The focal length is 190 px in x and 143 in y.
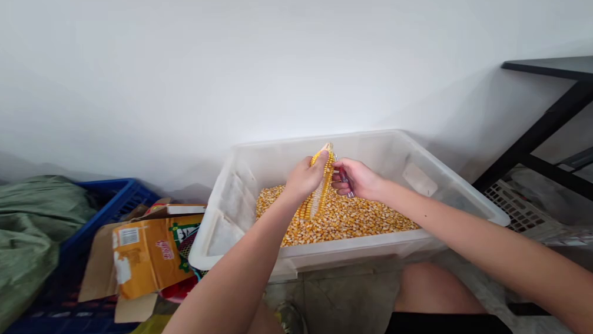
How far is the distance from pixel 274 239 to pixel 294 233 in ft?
0.914

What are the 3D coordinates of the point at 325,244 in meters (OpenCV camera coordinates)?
(0.046, 0.154, 0.289)

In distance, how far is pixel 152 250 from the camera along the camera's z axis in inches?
19.88

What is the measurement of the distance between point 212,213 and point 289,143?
308 millimetres

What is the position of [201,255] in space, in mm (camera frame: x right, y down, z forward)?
(-136, 170, 300)

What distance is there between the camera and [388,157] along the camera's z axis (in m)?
0.573

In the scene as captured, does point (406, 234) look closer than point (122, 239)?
Yes

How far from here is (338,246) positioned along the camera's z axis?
0.282 metres

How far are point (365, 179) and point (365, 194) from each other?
4.0cm

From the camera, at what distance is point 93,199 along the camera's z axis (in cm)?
68.6

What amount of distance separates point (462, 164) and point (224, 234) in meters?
0.905

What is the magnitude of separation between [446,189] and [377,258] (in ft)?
0.886

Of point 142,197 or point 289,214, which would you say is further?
point 142,197

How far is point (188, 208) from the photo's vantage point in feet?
1.889

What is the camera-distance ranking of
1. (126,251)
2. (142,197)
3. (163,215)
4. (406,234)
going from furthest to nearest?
(142,197) > (163,215) > (126,251) > (406,234)

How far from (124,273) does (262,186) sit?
1.339ft

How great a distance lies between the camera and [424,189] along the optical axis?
448mm

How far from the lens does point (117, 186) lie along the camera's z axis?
76.8 cm

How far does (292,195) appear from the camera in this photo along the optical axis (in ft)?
0.951

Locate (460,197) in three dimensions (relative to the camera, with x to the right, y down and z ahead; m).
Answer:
(0.321, 0.078, 0.342)

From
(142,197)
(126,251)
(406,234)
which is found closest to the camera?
(406,234)

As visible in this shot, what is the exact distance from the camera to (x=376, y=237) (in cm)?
28.1

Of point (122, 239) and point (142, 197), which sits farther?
point (142, 197)
